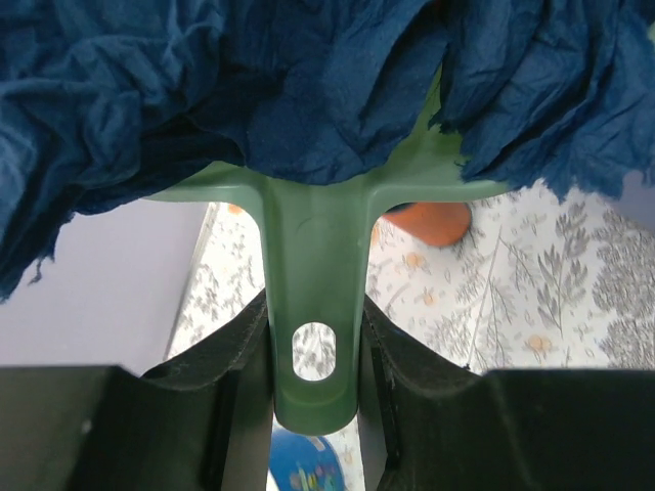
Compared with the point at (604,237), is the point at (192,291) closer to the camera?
No

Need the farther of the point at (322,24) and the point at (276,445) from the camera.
point at (276,445)

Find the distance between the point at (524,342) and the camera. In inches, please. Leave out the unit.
13.1

